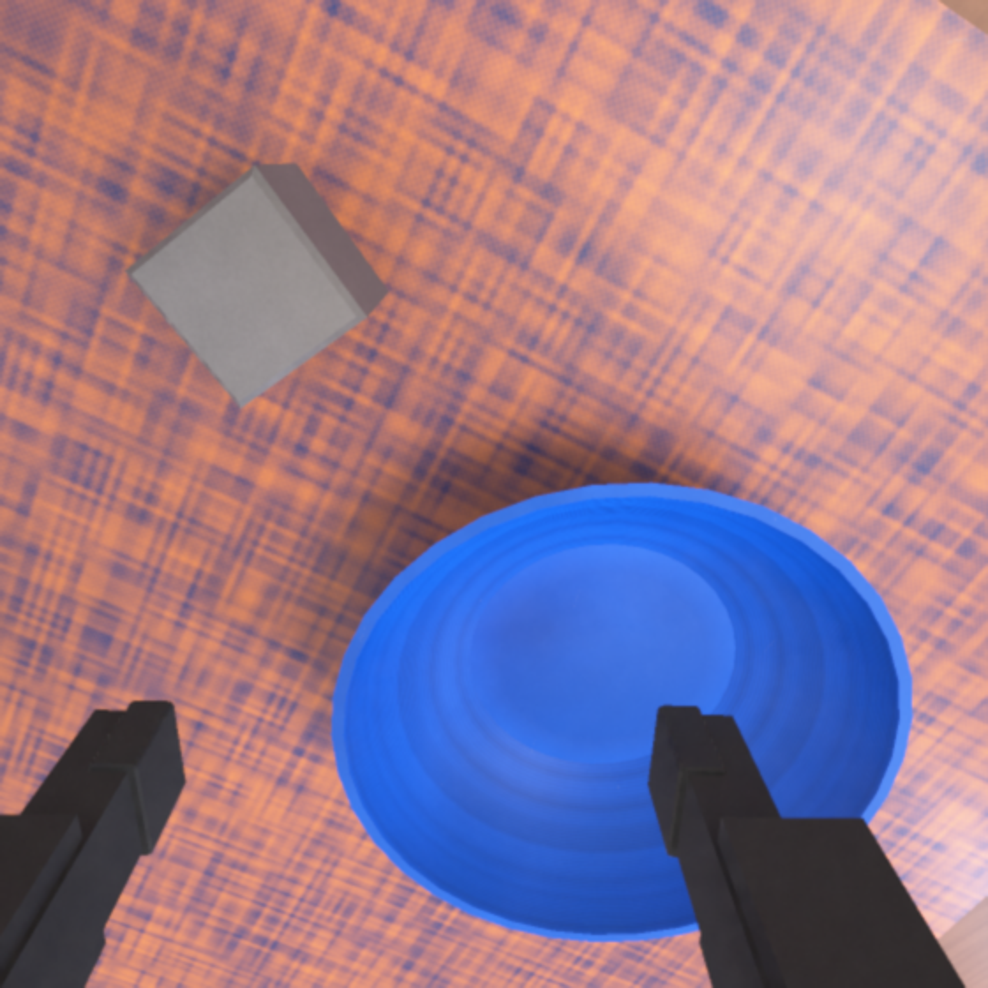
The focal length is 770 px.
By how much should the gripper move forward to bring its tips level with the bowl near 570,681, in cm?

5.5 cm

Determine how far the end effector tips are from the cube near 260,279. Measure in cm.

10.0 cm

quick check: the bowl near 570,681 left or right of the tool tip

Right

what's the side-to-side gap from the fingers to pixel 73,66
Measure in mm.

Left: 73 mm

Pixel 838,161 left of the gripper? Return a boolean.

False

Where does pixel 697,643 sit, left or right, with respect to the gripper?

Right

